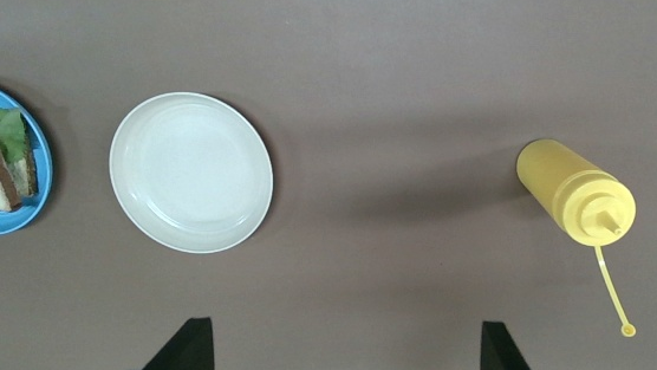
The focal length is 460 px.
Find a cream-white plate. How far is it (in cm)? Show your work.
Location: (190, 171)
Edges: (109, 173), (272, 173)
Size in the image = 272 - 109 = 163 px
True size: about 19.8 cm
Distance from the camera = focal length * true size / size in the image = 460 * 19.8 / 163 = 55.9 cm
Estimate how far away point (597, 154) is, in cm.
53.8
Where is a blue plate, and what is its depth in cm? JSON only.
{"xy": [34, 190], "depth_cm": 56.6}
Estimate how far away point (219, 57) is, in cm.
53.0
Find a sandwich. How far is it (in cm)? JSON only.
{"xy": [15, 158], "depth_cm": 54.9}
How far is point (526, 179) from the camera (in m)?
0.503
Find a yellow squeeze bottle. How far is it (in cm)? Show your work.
Location: (572, 190)
Edges: (578, 241), (635, 203)
Size in the image = sqrt((635 - 578)^2 + (241 - 203)^2) = 69 px
True size: about 5.7 cm
Distance from the camera = focal length * true size / size in the image = 460 * 5.7 / 69 = 38.0 cm
